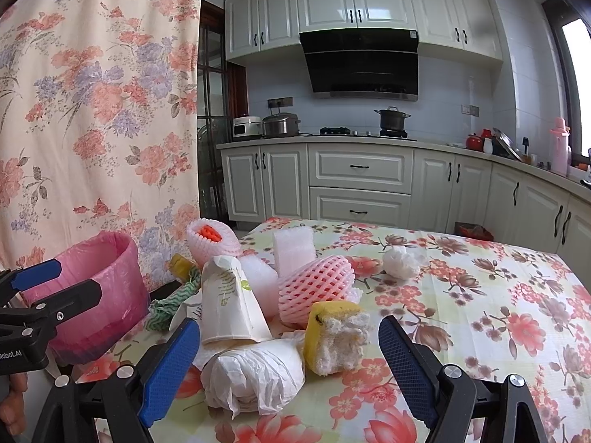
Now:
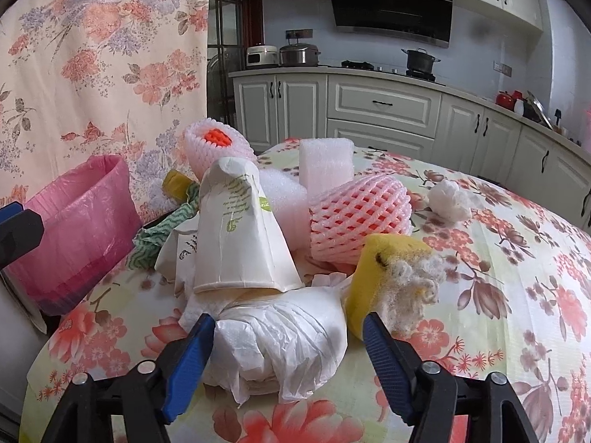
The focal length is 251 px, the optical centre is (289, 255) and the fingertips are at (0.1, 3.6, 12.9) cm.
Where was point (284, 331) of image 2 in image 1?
[256, 363]
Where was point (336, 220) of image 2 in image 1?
[295, 294]
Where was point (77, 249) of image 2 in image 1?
[99, 311]
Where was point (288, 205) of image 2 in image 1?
[264, 284]
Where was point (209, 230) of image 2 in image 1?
[210, 305]
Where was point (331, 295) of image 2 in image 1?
[289, 343]
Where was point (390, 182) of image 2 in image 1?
[335, 261]
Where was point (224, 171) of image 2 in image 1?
[217, 265]
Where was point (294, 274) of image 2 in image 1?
[267, 331]
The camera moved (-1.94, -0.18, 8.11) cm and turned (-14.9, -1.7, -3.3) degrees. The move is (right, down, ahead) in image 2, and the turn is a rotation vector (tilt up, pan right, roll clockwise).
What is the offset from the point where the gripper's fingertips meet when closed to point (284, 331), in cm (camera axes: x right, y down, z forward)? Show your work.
Same point in image 1: (256, 363)
Lens distortion: too large to triangulate
Estimated depth ≈ 10.4 cm
Right of the camera ≈ -0.2 cm
Down from the camera ≈ 3.3 cm
From the fingertips = (right, down, depth) − fingertips = (-0.2, 3.3, 10.4) − (0.1, 3.6, 12.9) = (-0.3, -0.3, -2.5) cm
Between the fingers? maybe
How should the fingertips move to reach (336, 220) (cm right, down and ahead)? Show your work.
Same point in image 1: (295, 294)
Lens distortion: small
Corrected for the turn = (295, 294) rotated by (14.9, 1.7, 3.3) degrees = (302, 229)
Disparity in x = 302 − 336 = -34 px
Pixels from centre = 302 − 289 = 13 px
Depth = (focal length × move right − pixels from centre × move ahead) / disparity = (251 × (-1.94) − 13 × 8.11) / (-34) = (-486.94 − 105.43) / (-34) = -592.37 / (-34) = 17.4 cm
Right of the camera = (x − centre x) × depth / focal length = (336 − 289) × 17.4 / 251 = 3.3 cm
Down from the camera = (y − centre y) × depth / focal length = (220 − 255) × 17.4 / 251 = -2.4 cm
From the fingertips = (right, down, depth) − fingertips = (3.3, -2.4, 17.4) − (0.1, 3.6, 12.9) = (3.2, -6.0, 4.5) cm
Between the fingers? no
